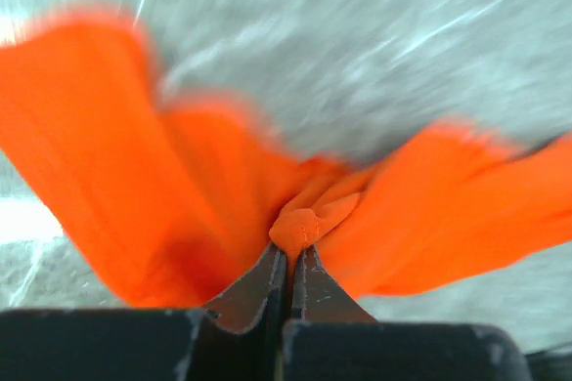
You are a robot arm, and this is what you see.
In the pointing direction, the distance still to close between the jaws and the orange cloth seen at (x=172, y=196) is 8 cm.
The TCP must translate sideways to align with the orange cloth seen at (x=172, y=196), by 9 cm left.
